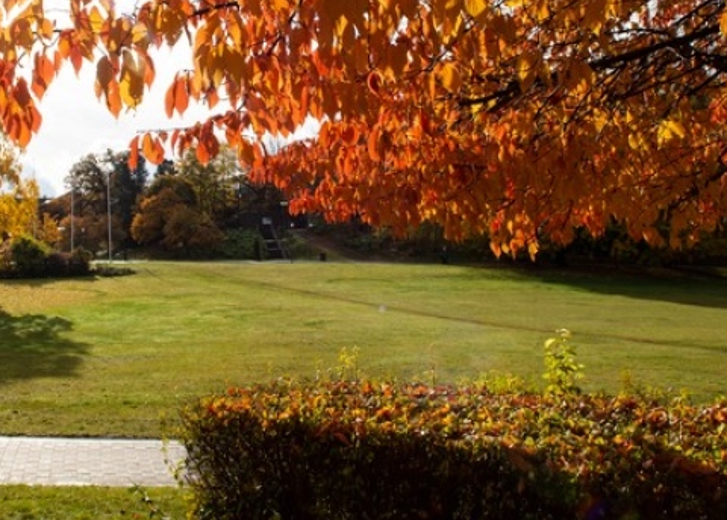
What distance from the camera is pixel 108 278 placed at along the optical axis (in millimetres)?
45085

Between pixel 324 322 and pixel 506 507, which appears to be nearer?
pixel 506 507

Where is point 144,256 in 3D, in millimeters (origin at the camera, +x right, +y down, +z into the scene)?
(-17780, -235, 63868)

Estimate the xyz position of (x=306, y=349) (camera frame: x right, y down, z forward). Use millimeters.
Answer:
(-1574, 2434, 22052)

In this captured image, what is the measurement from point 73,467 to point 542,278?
40.8m

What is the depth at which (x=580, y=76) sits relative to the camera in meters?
3.92

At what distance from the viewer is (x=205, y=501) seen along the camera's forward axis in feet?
19.1

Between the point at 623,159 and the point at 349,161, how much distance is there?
225 centimetres

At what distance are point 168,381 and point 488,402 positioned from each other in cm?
1151

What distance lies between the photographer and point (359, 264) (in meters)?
53.9

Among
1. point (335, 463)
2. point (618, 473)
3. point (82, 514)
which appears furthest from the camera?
point (82, 514)

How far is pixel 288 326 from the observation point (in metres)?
27.2

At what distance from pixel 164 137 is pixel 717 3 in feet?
14.3

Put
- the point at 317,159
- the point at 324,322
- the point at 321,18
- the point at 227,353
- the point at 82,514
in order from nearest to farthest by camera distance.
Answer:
the point at 321,18
the point at 317,159
the point at 82,514
the point at 227,353
the point at 324,322

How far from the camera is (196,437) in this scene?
5850mm

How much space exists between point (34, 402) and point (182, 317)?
16.2m

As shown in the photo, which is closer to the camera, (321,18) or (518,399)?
(321,18)

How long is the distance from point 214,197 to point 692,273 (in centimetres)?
3631

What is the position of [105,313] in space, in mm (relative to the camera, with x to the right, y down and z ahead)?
(-10294, 2121, 31325)

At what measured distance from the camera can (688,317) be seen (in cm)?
3110

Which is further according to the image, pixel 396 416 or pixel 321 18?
pixel 396 416

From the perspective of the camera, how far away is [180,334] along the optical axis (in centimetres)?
2571

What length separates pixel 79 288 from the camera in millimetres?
39970
